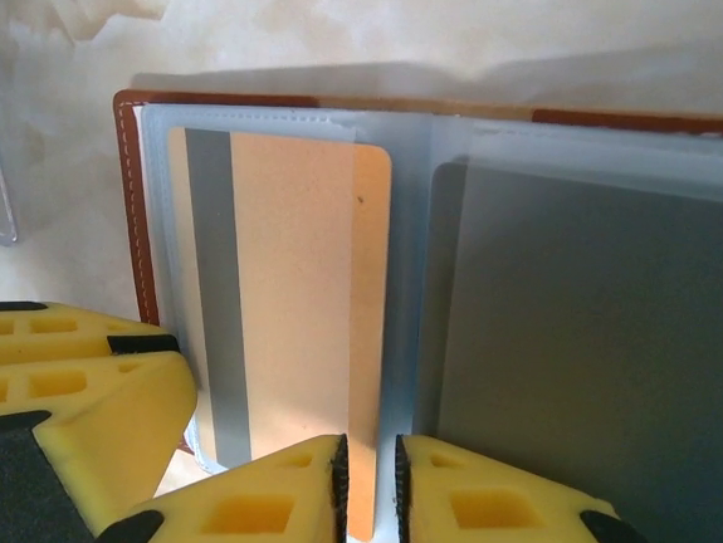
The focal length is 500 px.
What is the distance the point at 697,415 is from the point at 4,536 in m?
0.109

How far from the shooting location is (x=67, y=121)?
141 millimetres

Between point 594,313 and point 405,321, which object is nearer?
point 594,313

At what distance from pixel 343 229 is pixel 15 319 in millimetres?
88

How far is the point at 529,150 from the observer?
0.228ft

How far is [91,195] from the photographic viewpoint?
0.145 m

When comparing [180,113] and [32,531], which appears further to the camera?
[180,113]

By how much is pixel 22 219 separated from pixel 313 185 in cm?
13.3

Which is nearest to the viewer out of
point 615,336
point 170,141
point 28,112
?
point 615,336

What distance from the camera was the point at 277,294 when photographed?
10.2cm

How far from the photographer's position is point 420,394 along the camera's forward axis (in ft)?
0.293

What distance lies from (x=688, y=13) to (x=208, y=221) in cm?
9.3

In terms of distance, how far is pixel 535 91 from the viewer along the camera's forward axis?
79mm

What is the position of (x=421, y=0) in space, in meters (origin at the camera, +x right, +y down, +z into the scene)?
(0.010, -0.046, 0.083)

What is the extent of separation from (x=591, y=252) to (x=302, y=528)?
0.170ft

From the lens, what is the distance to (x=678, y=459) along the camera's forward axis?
6.6 centimetres

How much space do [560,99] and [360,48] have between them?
37 millimetres

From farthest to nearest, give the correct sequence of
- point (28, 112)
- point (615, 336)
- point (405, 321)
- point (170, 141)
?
point (28, 112)
point (170, 141)
point (405, 321)
point (615, 336)

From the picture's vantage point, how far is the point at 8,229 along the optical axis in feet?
0.569

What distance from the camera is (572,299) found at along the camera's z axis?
0.069 m

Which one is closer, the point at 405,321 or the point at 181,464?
the point at 405,321

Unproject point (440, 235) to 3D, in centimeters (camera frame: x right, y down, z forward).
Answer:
(1.3, -0.6, 8.0)

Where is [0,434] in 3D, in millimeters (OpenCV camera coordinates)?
(-59, 27, 81)
